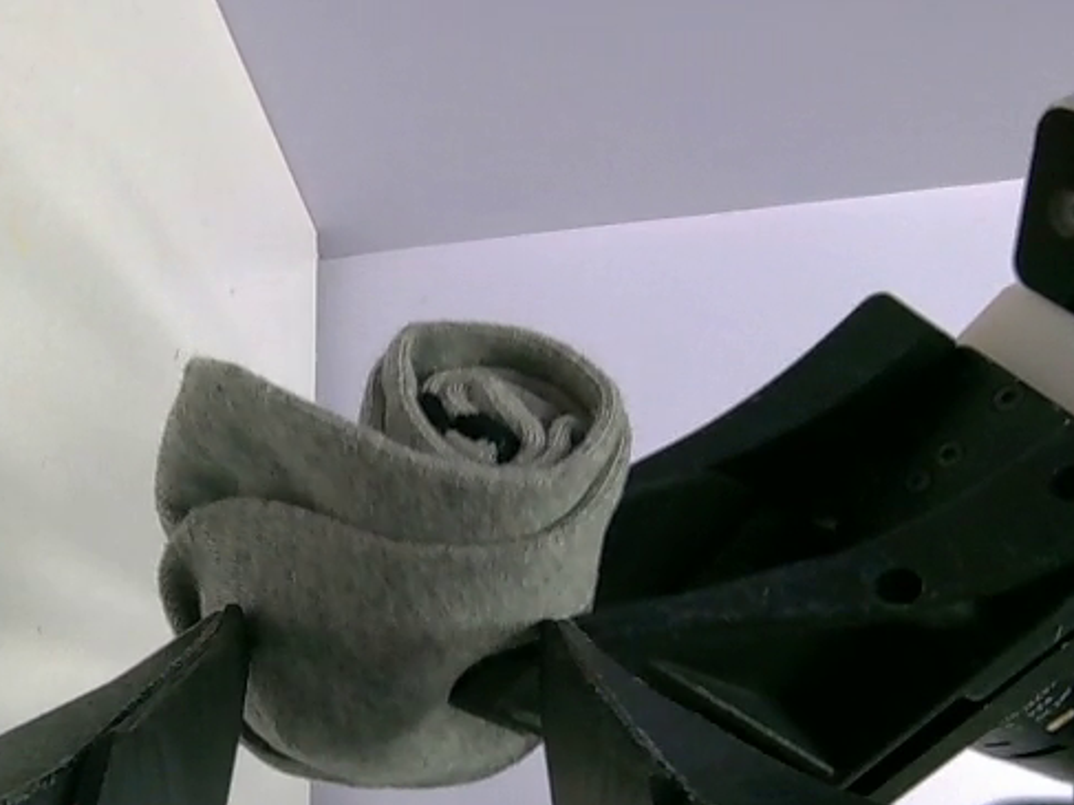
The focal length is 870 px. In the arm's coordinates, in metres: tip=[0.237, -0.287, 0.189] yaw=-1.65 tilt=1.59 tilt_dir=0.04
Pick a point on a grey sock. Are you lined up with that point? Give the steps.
Grey sock: at (391, 548)
Spot straight below the gripper: (390, 633)
Offset right in the image ≈ -0.026 m
Offset up in the image ≈ -0.006 m (as if seen from straight overhead; perspective puts the point's pixel above the landing spot)
Image right, in the arm's axes = (cos(yaw), sin(yaw)) = (cos(-1.65), sin(-1.65)) = (-0.079, -0.997)
Image up, in the arm's axes = (-sin(yaw), cos(yaw)) = (0.997, -0.079)
Move = offset right × image right + offset up × image up = -0.026 × (-0.079, -0.997) + (-0.006) × (0.997, -0.079) = (-0.004, 0.026) m
Target = tip + move = (0.237, -0.287) + (-0.004, 0.026) = (0.233, -0.261) m
Length of the move = √((-0.004)² + 0.026²) = 0.026 m
Lined up (within 0.02 m)? 0.026 ≥ 0.02, so no
